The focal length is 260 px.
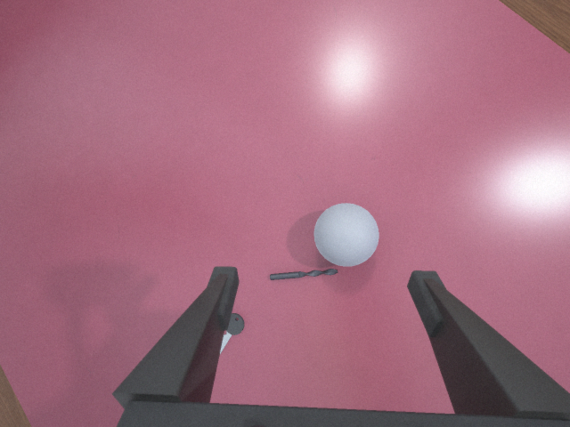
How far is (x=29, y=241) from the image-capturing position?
36.3 centimetres

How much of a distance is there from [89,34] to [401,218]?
0.462m

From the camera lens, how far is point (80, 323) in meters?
0.336

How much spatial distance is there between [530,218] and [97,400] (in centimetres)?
50.8

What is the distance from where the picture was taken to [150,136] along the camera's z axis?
32.5 cm

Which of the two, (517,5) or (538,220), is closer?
(538,220)

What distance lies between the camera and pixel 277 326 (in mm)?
277

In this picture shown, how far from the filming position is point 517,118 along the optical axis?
236 millimetres

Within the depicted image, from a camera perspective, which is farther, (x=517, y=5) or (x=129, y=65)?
(x=517, y=5)

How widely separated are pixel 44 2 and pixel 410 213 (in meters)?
0.572

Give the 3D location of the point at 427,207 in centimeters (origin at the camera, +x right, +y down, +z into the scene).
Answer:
(13.5, -0.5, 24.9)

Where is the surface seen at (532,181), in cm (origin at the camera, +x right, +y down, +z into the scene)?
(21.7, -2.9, 23.1)

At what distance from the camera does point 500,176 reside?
0.237 meters

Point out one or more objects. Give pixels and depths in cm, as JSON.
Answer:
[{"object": "key", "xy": [232, 328], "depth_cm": 28.5}, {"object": "ball", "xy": [346, 234], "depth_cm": 21.0}]

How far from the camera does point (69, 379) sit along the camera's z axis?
0.336m

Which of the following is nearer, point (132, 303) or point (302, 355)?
point (302, 355)

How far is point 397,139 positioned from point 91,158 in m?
0.375

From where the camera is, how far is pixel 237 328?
0.931ft
